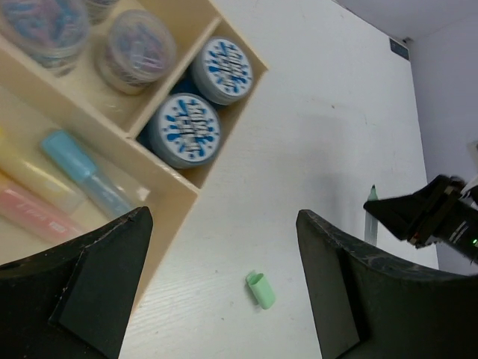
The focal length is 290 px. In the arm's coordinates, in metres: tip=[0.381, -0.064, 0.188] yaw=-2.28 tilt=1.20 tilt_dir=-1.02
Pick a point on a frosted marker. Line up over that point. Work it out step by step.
Frosted marker: at (370, 221)
Where the gripper would land: (119, 227)
Gap right in the image ≈ 0.361 m
Gap up in the image ≈ 0.020 m
Image right, in the arm's axes = (cos(yaw), sin(yaw)) = (cos(-2.28), sin(-2.28)) = (-0.651, -0.759)
Image up, in the arm's axes = (-sin(yaw), cos(yaw)) = (0.759, -0.651)
Move = gap right * image right + gap up * image up = 0.361 * (-0.651, -0.759) + 0.020 * (0.759, -0.651) = (-0.220, -0.287) m
Target = tip + move = (0.381, -0.064) + (-0.220, -0.287) = (0.161, -0.351) m
Distance to move = sqrt((-0.220)^2 + (-0.287)^2) = 0.362 m
Lined up before moving (within 0.02 m)? 0.362 >= 0.02, so no
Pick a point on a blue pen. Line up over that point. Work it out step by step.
Blue pen: at (58, 145)
Where the gripper would land: (119, 227)
Gap right in the image ≈ -0.062 m
Gap up in the image ≈ 0.063 m
Image right, in the arm's axes = (cos(yaw), sin(yaw)) = (cos(-2.28), sin(-2.28)) = (-0.651, -0.759)
Image up, in the arm's axes = (-sin(yaw), cos(yaw)) = (0.759, -0.651)
Move = gap right * image right + gap up * image up = -0.062 * (-0.651, -0.759) + 0.063 * (0.759, -0.651) = (0.088, 0.006) m
Target = tip + move = (0.381, -0.064) + (0.088, 0.006) = (0.469, -0.058) m
Distance to move = sqrt(0.088^2 + 0.006^2) = 0.088 m
Lined up before moving (within 0.02 m)? 0.088 >= 0.02, so no
